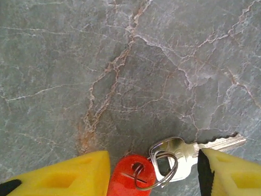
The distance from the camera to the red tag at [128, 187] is 10.7 centimetres.
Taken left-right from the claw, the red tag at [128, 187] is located 1.3 centimetres to the left.
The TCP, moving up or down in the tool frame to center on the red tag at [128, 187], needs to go 2.4 centimetres down.
